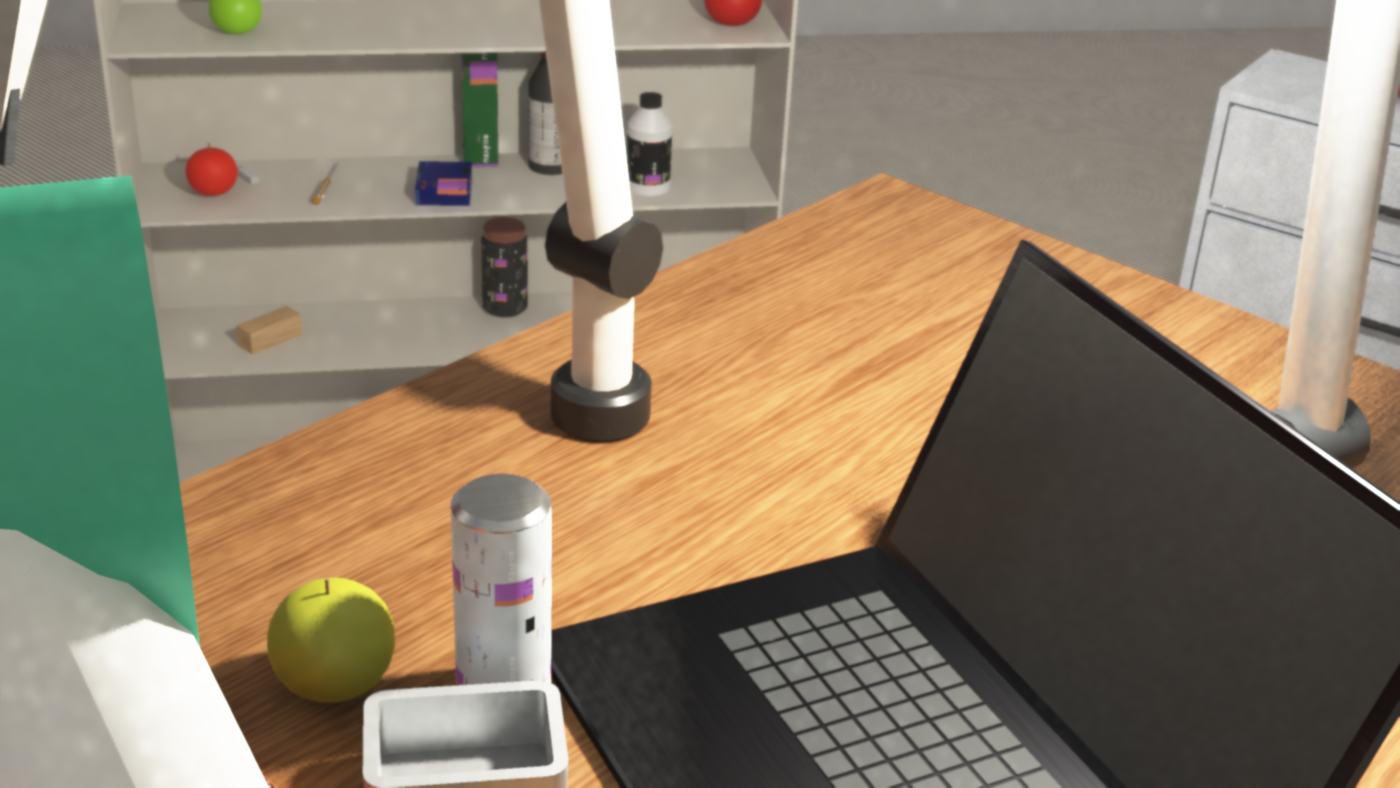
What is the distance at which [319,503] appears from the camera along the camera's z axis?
1148mm

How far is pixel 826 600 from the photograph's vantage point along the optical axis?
3.493 ft

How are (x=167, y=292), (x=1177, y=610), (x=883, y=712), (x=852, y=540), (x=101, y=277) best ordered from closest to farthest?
(x=101, y=277)
(x=1177, y=610)
(x=883, y=712)
(x=852, y=540)
(x=167, y=292)

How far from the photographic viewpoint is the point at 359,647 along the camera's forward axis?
951 mm

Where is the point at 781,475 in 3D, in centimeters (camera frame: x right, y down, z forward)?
(5.6, 5.6, 120.3)

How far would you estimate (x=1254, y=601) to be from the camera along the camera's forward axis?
87.3cm

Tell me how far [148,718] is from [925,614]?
2.597 feet

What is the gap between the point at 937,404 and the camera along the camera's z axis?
4.248ft

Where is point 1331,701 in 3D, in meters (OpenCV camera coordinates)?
(0.299, 0.145, 0.830)

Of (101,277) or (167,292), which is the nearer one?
(101,277)

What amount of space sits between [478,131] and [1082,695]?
1.610 m

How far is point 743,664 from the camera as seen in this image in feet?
3.305

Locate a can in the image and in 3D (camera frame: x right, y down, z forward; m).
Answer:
(501, 580), at (-0.104, 0.098, 0.923)

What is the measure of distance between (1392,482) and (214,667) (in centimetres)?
80.3

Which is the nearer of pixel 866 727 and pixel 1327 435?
pixel 866 727

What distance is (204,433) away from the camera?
261.0cm

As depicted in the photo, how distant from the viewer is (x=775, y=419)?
1.266m

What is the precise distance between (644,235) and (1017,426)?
291mm
